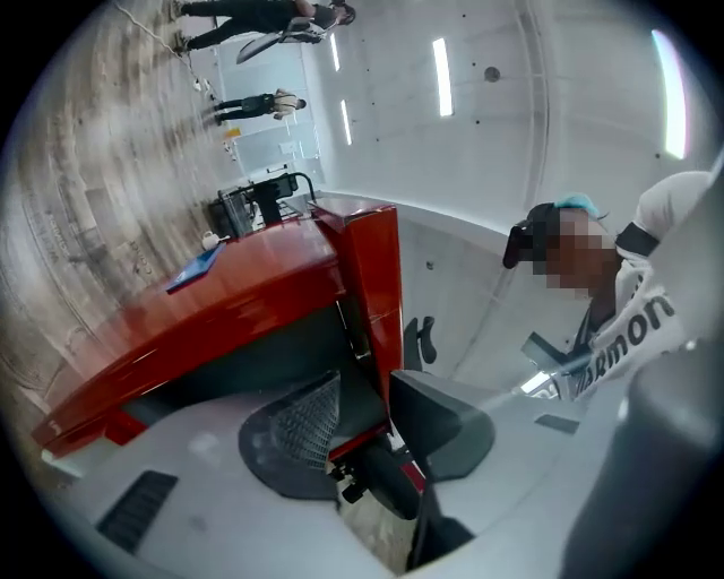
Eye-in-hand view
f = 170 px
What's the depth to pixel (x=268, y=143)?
352.2 cm
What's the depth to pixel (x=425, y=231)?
380.9 cm
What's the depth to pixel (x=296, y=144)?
393.6 cm
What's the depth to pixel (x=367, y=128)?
384.0 cm
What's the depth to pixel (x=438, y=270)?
395.8 cm
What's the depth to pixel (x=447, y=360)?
477.4 cm
